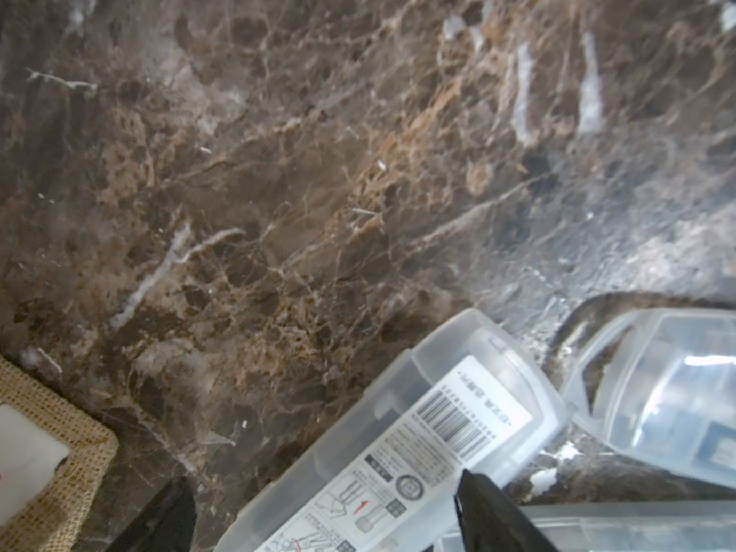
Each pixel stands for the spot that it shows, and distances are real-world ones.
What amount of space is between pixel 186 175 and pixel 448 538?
5.54 inches

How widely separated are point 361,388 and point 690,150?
0.11m

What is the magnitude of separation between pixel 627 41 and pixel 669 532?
0.422ft

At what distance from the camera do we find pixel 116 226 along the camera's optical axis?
0.11 meters

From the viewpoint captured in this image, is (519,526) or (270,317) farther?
(270,317)

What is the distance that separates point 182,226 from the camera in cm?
11.3

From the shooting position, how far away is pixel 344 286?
116 mm

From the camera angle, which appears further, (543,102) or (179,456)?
(179,456)

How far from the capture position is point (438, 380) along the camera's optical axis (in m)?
0.10

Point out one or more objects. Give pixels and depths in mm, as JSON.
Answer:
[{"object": "marble", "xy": [318, 167], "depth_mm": 110}]

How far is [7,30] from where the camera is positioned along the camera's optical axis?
104 mm

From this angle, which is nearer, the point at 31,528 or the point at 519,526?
the point at 519,526

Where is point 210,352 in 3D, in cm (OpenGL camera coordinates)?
(-5.6, -2.6, -12.1)

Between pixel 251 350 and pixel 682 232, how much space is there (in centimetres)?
13.2

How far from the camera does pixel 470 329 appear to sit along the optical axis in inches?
3.93

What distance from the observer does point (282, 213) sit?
112 mm

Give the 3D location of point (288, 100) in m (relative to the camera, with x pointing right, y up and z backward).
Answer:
(-0.024, 0.048, -0.106)

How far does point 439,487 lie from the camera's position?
4.24 inches
